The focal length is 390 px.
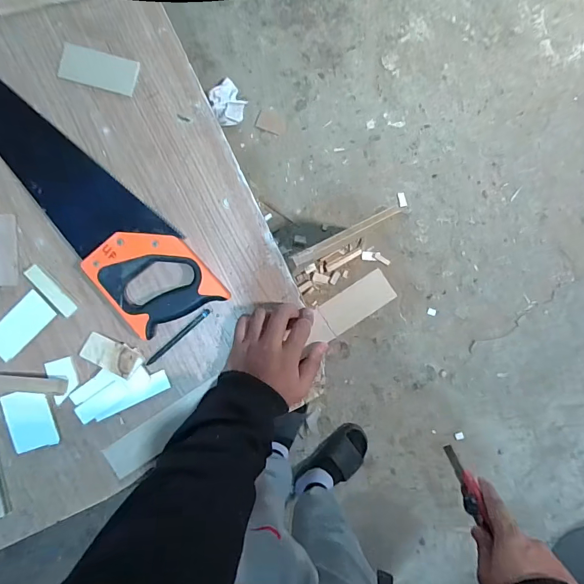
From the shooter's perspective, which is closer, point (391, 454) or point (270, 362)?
point (270, 362)

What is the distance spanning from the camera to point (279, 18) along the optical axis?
1.250 m

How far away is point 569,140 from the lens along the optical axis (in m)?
1.292

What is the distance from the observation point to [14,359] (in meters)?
0.477

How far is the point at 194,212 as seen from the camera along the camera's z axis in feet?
1.604

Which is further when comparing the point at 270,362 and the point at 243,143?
the point at 243,143

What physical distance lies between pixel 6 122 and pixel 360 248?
95.4 centimetres

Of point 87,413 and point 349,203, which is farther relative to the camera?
point 349,203

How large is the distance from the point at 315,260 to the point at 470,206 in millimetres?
527

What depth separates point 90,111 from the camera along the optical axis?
48.6 cm

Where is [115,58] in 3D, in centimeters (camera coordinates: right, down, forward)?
(-21.9, -28.9, 48.2)

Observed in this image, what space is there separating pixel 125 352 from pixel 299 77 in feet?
3.655

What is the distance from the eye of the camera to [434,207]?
1258 mm

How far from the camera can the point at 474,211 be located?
4.157 ft

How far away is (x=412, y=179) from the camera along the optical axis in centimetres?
125.5

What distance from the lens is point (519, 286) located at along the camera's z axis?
4.165ft

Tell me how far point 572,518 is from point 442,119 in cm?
131.2

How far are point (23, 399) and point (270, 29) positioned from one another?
4.158 ft

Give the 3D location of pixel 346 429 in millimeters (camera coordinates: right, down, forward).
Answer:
(169, 427, 1216)

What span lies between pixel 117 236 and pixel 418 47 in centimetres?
124.7

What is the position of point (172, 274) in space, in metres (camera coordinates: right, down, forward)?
(-0.151, -0.022, 0.488)
